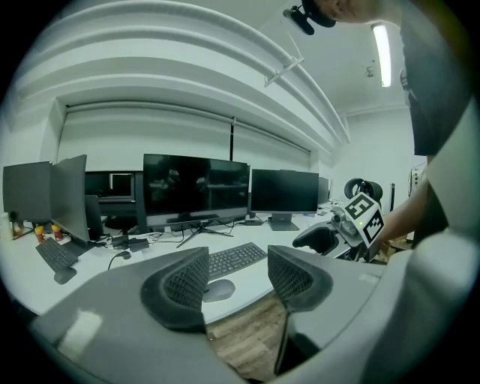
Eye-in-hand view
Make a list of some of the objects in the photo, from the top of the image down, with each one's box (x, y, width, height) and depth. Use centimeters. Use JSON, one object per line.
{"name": "black computer monitor", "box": [143, 154, 107, 75], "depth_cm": 54.2}
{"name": "black computer monitor", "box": [250, 170, 69, 61], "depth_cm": 81.1}
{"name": "black computer monitor", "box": [317, 177, 13, 28], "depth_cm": 122.8}
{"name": "black keyboard", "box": [209, 242, 58, 38], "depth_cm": 40.5}
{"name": "gray computer mouse", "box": [202, 279, 34, 24], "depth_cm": 27.2}

